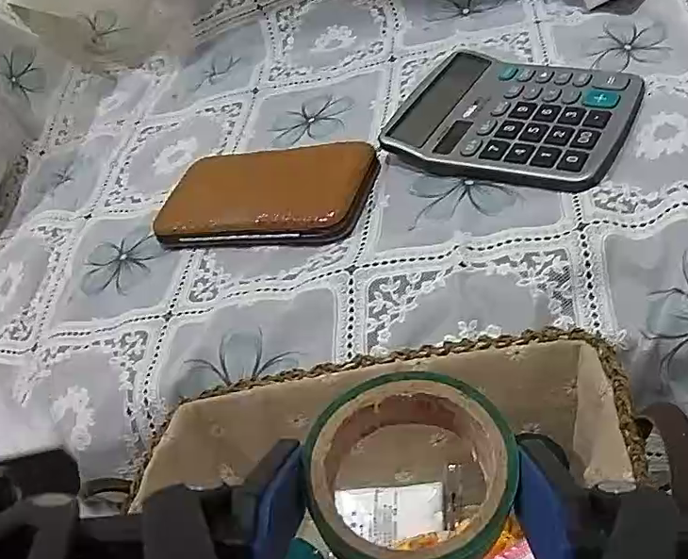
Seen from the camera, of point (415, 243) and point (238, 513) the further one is point (415, 243).
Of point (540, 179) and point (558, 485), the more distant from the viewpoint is point (540, 179).
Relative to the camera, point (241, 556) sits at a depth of 9.4 centimetres.
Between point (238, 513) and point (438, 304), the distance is 25.6 centimetres.
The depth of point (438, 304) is 34.9 centimetres.
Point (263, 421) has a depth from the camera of 36.3 centimetres.
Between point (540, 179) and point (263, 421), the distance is 20.1 centimetres.
